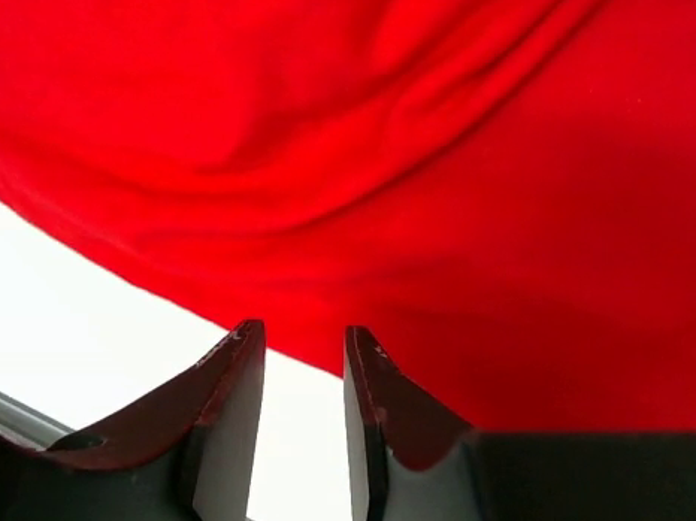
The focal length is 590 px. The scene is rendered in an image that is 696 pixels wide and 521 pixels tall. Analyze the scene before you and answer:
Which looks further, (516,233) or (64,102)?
(64,102)

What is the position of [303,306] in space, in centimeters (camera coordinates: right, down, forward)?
(-1.7, 1.8, 22.4)

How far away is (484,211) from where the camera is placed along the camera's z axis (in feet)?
0.604

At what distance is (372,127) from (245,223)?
6.2 centimetres

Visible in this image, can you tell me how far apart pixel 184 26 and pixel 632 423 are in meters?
0.198

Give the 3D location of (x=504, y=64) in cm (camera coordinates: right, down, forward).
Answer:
(4.3, -5.5, 16.6)

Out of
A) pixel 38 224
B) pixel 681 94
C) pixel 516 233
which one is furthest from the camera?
pixel 38 224

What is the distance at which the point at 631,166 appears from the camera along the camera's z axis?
0.163 m

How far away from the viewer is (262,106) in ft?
0.631

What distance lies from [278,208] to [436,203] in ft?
0.187

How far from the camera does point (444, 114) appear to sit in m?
0.176

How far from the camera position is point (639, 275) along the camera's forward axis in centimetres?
17.3

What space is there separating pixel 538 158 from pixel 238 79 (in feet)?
0.323

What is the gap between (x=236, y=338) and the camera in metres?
0.129

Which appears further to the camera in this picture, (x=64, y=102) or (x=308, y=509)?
(x=308, y=509)

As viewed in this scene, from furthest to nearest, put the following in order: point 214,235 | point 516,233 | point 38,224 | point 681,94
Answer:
point 38,224
point 214,235
point 516,233
point 681,94

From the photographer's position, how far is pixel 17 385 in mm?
332

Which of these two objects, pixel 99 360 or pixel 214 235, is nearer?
pixel 214 235

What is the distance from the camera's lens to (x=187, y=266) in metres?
0.234

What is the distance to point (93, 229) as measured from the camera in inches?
9.71

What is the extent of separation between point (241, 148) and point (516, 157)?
0.091m

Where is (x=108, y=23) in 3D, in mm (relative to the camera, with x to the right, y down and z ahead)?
(-88, -87, 212)

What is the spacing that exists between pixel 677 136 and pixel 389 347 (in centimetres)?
11.4
